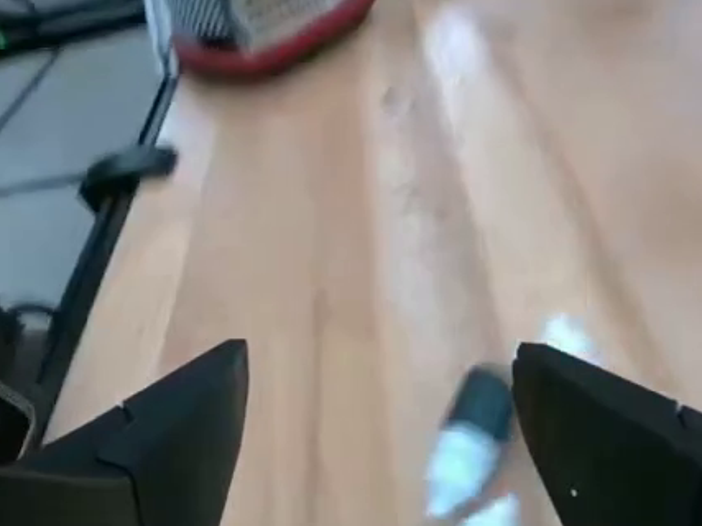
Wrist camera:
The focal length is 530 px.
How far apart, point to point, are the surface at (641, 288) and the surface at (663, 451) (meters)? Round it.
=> 0.14 m
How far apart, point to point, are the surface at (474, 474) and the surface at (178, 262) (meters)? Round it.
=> 0.17 m
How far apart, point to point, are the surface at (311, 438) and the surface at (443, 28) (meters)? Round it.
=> 0.29 m
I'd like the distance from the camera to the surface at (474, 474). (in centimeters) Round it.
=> 15 cm
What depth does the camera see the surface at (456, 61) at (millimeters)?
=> 324 mm
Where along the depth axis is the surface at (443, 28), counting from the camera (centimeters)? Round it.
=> 35 cm
